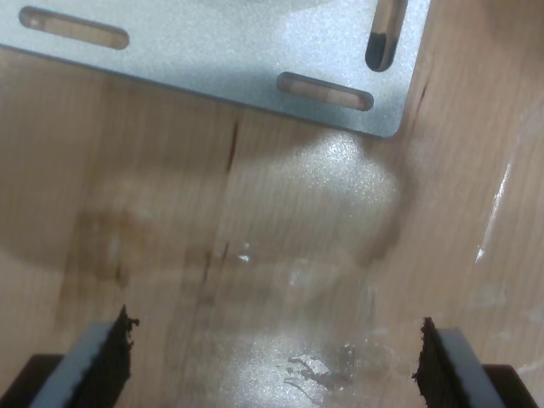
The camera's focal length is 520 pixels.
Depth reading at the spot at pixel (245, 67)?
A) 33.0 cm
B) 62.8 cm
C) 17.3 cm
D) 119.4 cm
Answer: C) 17.3 cm
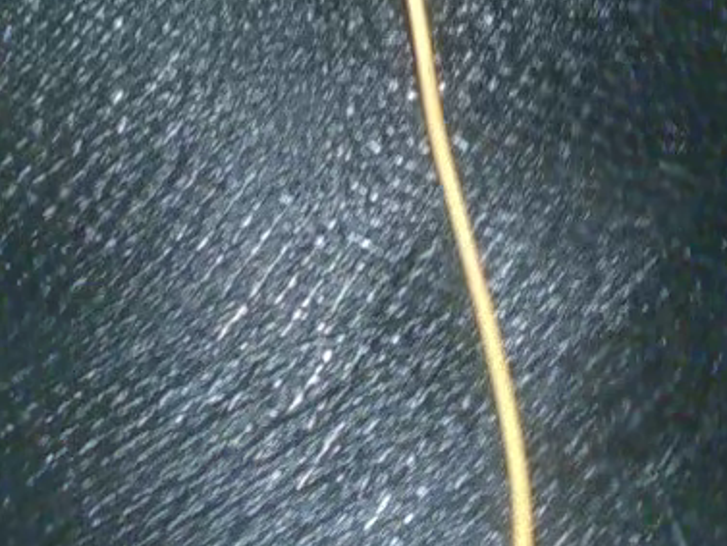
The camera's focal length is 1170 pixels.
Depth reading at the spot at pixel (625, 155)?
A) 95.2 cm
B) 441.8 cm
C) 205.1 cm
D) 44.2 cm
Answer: D) 44.2 cm
